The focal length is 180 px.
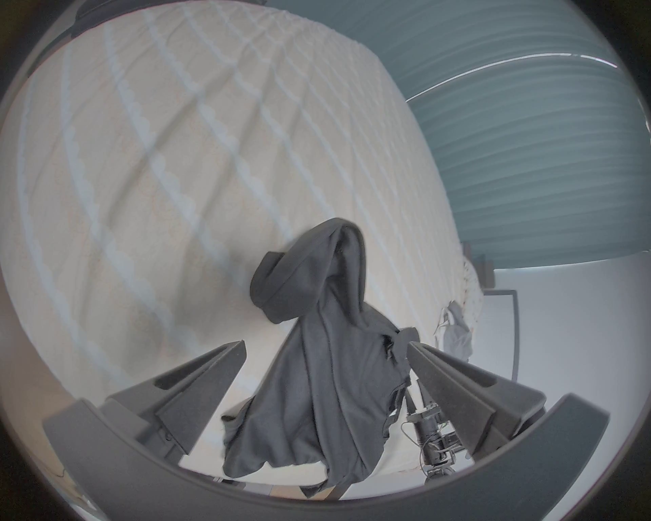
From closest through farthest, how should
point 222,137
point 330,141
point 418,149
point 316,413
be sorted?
point 222,137 → point 316,413 → point 330,141 → point 418,149

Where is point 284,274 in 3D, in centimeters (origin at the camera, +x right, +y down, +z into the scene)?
(-3.6, 1.3, 15.8)

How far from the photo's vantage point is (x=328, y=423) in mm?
204

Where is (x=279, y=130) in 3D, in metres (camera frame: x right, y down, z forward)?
(-0.061, -0.174, 0.200)

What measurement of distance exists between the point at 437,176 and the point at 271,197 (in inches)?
42.24

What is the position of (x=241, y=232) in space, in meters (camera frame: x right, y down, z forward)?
(-0.084, -0.028, 0.167)

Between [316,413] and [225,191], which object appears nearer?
[225,191]

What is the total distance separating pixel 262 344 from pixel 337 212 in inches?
8.03

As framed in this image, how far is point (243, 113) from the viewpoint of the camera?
166mm

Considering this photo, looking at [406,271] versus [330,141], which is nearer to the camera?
[330,141]

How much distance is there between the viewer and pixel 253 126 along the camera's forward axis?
175 mm

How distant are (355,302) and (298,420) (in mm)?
177

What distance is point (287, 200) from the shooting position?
0.671 feet

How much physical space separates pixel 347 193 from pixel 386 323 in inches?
9.66

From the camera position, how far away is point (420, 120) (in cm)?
98.1

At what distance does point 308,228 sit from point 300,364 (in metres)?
0.17

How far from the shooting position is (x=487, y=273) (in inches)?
50.26

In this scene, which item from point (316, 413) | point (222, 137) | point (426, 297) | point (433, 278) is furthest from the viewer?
point (433, 278)

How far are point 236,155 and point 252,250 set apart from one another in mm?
107

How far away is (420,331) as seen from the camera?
0.46 m

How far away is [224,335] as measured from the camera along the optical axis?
14.7cm

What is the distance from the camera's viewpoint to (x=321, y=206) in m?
0.24

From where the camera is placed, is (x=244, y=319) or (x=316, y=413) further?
(x=316, y=413)
